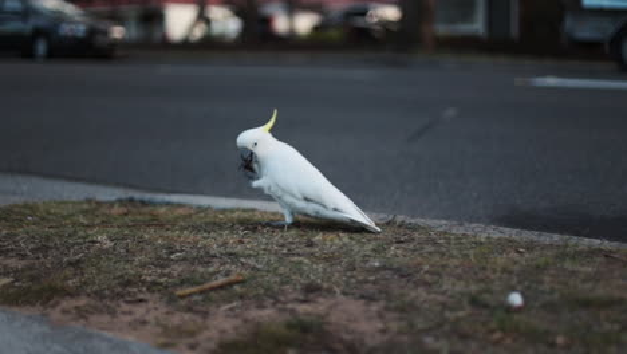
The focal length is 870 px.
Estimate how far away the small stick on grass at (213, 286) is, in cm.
390.2
